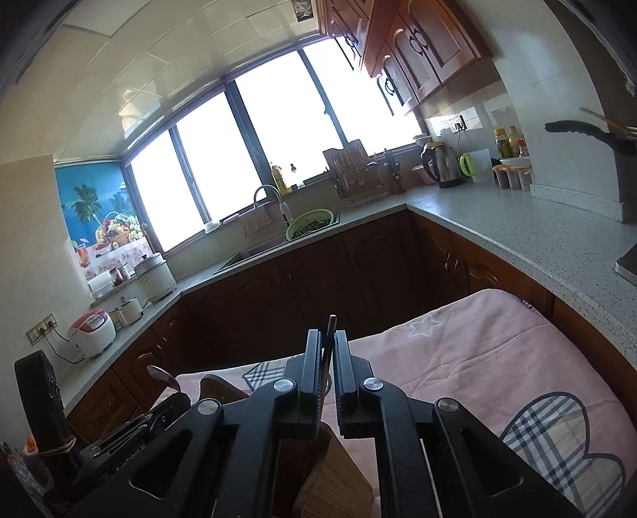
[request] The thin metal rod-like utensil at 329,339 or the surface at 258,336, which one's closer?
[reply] I'd say the thin metal rod-like utensil at 329,339.
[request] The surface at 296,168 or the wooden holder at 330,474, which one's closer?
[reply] I'd say the wooden holder at 330,474.
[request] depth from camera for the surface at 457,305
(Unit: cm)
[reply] 35.3 centimeters or so.
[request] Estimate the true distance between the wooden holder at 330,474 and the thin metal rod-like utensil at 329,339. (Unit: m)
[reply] ~0.084 meters
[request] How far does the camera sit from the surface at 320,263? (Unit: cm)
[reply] About 113.9 centimeters from the camera.
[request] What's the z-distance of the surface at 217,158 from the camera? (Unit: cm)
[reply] I'd say 161.0 centimeters.
